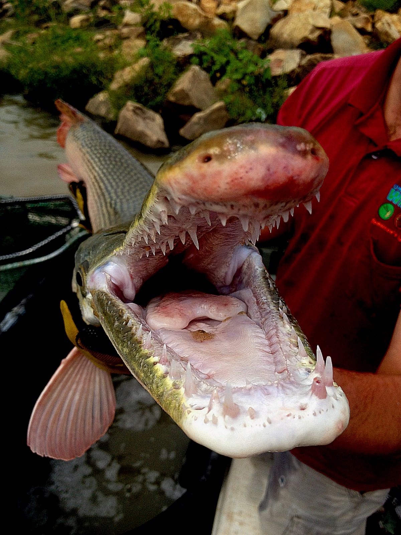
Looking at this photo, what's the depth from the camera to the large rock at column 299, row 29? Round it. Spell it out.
two hundred seventy-six centimetres
